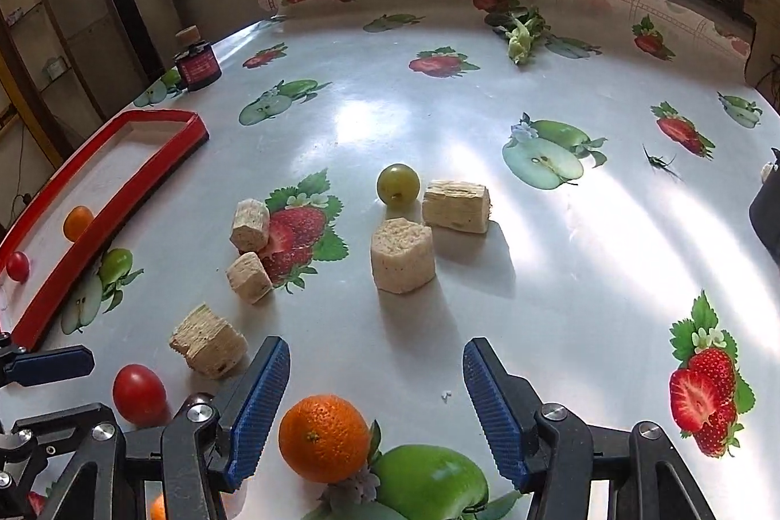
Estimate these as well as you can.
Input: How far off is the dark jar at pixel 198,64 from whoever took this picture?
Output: Approximately 396 millimeters.
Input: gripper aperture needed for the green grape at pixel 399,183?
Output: Approximately 26 millimeters.
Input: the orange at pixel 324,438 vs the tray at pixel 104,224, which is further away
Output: The tray.
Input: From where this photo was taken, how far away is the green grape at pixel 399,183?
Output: Approximately 200 millimeters.
